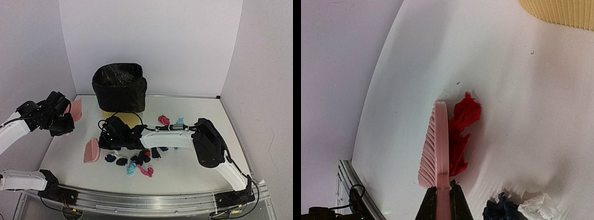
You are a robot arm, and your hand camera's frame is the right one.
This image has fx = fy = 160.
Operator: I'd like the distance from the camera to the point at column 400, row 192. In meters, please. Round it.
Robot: Maybe 0.24 m.
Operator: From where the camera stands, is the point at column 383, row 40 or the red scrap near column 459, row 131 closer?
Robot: Pretty sure it's the red scrap near column 459, row 131.
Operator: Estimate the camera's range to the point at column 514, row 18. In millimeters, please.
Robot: The camera is 163 mm from the point at column 514, row 18.
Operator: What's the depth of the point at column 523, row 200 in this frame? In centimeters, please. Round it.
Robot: Looks like 13 cm.
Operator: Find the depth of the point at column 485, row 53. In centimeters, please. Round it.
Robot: It's about 18 cm away.
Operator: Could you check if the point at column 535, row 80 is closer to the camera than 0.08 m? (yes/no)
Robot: no
